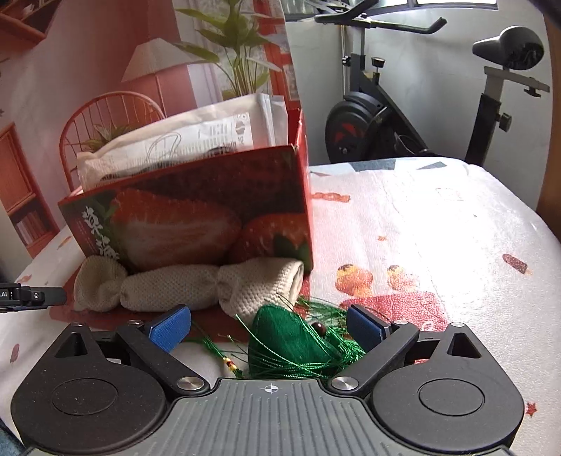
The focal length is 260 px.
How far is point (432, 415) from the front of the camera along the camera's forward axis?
38 millimetres

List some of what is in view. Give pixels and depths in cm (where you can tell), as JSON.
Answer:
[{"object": "red strawberry box", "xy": [196, 217], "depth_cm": 24.2}, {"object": "beige knitted sock", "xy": [175, 284], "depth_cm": 24.8}, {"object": "exercise bike", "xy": [378, 115], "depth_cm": 85.8}, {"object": "green tasselled sachet", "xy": [291, 340]}, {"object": "printed tablecloth", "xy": [420, 228], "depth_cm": 28.6}, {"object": "clear plastic packet", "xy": [182, 136]}]

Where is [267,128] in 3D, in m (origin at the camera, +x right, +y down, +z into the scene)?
(-0.001, -0.108, 0.226)

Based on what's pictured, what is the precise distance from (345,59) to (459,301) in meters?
1.10

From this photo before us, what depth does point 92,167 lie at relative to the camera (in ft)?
0.90

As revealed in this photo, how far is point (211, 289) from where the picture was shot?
0.24 metres

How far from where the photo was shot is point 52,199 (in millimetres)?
718

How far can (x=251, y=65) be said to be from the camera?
0.78m

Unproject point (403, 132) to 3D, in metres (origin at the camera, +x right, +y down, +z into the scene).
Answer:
(0.506, -0.423, 0.824)

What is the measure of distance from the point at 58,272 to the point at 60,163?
563mm

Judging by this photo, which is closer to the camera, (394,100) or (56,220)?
(56,220)

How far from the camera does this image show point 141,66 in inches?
25.38

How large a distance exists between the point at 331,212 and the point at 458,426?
0.33m

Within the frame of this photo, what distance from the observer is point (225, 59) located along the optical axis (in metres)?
0.74

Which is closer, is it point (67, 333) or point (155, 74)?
point (67, 333)

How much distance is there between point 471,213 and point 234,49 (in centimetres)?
87.9

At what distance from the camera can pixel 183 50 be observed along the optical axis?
671mm

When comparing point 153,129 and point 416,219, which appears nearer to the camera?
point 153,129
